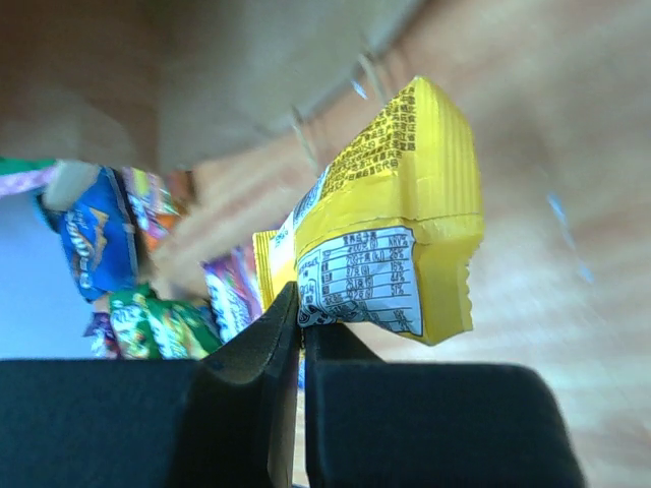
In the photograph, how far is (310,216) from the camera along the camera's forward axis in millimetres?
115

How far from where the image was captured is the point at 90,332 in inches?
27.16

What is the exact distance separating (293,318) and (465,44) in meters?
0.17

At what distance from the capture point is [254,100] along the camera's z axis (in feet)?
1.06

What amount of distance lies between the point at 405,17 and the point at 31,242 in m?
0.83

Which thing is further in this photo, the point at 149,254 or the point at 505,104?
the point at 149,254

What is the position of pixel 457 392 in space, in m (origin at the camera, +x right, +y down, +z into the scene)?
(0.011, 0.012, 0.032)

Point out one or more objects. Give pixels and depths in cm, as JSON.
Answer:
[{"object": "small yellow packet", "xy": [391, 234], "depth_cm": 9.0}]

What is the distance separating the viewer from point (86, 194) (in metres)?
0.60

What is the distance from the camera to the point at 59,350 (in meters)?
0.75

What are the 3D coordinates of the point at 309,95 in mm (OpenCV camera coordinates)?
(-9, -104, 279)

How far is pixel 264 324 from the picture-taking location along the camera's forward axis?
100 mm

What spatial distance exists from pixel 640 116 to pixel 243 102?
10.67 inches

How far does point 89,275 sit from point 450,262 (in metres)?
0.66

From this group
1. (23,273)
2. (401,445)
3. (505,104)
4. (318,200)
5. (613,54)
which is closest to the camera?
(401,445)

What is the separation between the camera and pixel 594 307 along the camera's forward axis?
0.583ft

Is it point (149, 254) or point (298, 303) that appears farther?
point (149, 254)

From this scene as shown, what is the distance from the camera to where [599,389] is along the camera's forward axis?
0.596 feet
